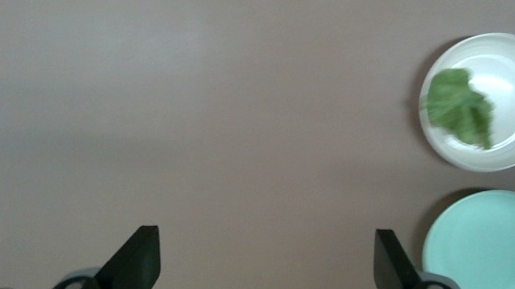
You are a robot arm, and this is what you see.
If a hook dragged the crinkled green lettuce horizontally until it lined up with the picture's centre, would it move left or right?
Left.
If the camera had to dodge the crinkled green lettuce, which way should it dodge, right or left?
Left.
